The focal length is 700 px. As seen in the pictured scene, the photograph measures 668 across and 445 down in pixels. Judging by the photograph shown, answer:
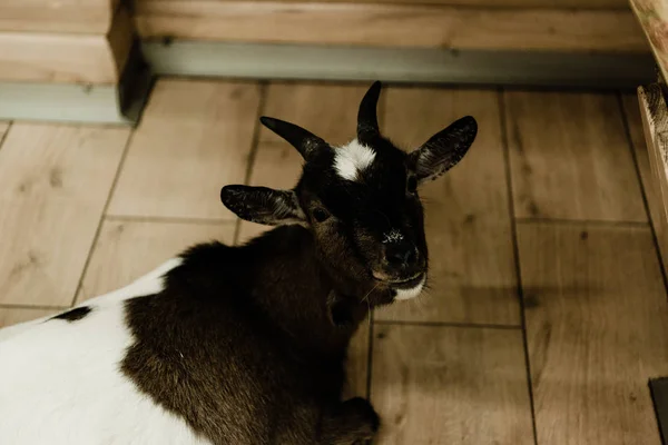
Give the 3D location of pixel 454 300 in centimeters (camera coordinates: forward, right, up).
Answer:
(183, 32, -21)

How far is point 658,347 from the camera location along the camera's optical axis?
1.73 meters

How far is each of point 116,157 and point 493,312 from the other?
1217 millimetres

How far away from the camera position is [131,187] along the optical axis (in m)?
2.08

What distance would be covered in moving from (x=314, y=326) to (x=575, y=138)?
112cm

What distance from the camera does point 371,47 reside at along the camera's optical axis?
226 centimetres

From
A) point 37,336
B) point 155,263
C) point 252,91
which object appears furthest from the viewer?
point 252,91

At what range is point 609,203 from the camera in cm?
200

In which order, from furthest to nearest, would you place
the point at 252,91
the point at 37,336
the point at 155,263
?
1. the point at 252,91
2. the point at 155,263
3. the point at 37,336

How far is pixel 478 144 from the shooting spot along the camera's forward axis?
2.13 meters

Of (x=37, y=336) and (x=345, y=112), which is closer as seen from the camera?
(x=37, y=336)

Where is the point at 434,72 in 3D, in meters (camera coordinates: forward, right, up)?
(2.29, 0.33, 0.49)

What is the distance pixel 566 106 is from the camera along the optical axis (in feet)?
7.32

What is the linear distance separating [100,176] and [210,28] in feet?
1.96

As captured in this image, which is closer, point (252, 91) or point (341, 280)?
point (341, 280)

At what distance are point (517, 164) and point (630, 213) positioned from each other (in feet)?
1.14

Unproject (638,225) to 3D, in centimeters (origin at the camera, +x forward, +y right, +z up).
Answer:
(195, 85, -1)

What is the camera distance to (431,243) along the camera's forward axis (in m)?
1.94

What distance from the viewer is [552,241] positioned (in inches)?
75.9

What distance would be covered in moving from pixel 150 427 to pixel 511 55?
5.23 ft

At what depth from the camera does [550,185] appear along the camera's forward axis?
2043 millimetres

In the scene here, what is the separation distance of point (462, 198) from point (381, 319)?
0.46 m

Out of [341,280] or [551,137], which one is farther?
[551,137]
